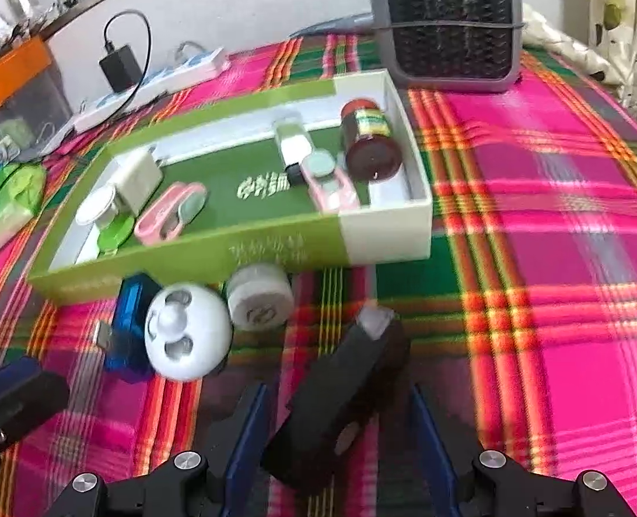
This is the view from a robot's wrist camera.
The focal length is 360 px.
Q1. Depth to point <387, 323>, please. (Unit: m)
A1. 0.118 m.

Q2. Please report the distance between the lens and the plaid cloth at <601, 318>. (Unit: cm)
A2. 12.0 cm.

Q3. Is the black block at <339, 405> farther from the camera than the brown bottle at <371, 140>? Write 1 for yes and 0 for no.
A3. 0

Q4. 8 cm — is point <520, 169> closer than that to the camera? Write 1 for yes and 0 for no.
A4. 0

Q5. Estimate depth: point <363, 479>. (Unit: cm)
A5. 10.6 cm.

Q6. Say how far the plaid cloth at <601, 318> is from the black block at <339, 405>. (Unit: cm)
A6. 12.1 cm.

